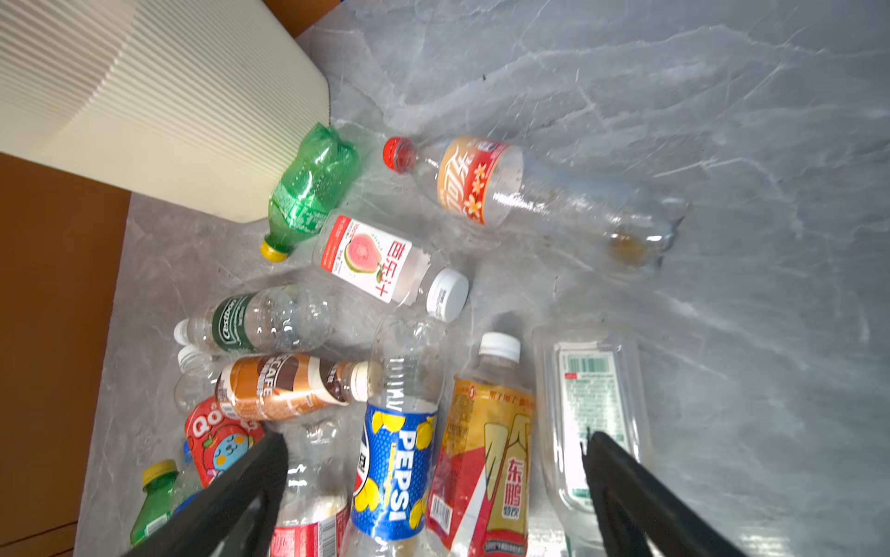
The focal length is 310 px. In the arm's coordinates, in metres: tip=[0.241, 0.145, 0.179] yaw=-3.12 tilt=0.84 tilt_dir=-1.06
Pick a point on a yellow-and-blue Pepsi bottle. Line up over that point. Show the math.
Yellow-and-blue Pepsi bottle: pixel (397, 472)
Going straight down, the gripper lands at: (522, 396)
Gap right in the image ~ -0.085 m
Gap up in the image ~ -0.049 m
Image right, in the arm's axes = (cos(yaw), sin(yaw)) = (cos(-3.12), sin(-3.12)) = (-1.000, -0.022)
Image up, in the arm's axes = (-sin(yaw), cos(yaw)) = (0.022, -1.000)
Move = gap right * image right + gap up * image up = -0.085 * (-1.000, -0.022) + (-0.049) * (0.022, -1.000) = (0.084, 0.051) m
New position = tip + move = (0.241, 0.145) + (0.084, 0.051) = (0.325, 0.196) m
Distance to move = sqrt(0.084**2 + 0.051**2) = 0.098 m
Lined up before the move (within 0.02 m)? 0.098 >= 0.02, so no
